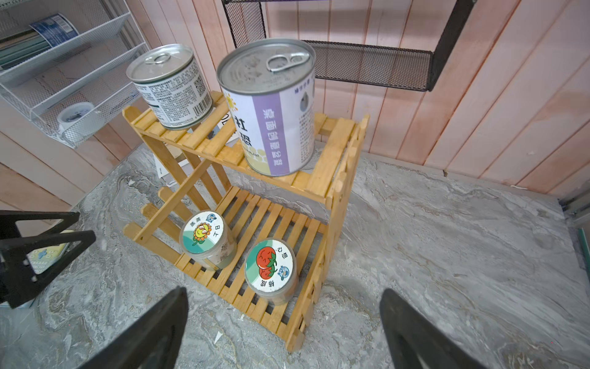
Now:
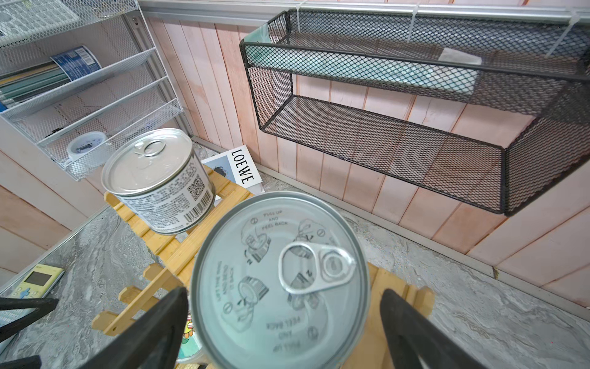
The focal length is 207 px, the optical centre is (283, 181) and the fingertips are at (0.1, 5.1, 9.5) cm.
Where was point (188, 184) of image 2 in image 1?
[194, 79]
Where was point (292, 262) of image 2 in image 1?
[274, 63]
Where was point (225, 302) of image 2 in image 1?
[238, 81]
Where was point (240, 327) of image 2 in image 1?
[248, 85]
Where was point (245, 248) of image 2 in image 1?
[245, 64]
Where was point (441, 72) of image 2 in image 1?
out of view
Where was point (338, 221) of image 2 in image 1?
[299, 49]
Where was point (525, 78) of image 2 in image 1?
out of view
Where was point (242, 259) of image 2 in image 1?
[244, 68]
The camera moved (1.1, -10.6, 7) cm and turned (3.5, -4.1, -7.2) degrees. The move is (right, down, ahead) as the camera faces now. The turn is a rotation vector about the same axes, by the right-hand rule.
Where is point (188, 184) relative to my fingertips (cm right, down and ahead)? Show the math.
Match in image 1: (194, 79)
Lens distortion: small, but non-square pixels can throw off triangulation
Depth ~ 17.8 cm
Right of the camera = (x - centre x) * depth / focal length = (188 - 283) * 17.8 / 207 = -8.2 cm
Down from the camera = (y - centre y) * depth / focal length = (184 - 181) * 17.8 / 207 = 0.3 cm
From the fingertips = (right, down, depth) - fingertips = (-8.2, 0.3, 17.8) - (0.1, 5.1, 9.5) = (-8.3, -4.8, 8.3) cm
Between the fingers? no
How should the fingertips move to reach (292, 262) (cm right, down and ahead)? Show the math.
Match in image 1: (274, 63)
Lens distortion: small, but non-square pixels can throw off triangulation
Depth ~ 9.1 cm
Right of the camera ~ 0.4 cm
Down from the camera ~ 3.3 cm
From the fingertips = (right, down, depth) - fingertips = (0.4, 3.3, 9.1) - (0.1, 5.1, 9.5) = (0.3, -1.8, -0.4) cm
Between the fingers? maybe
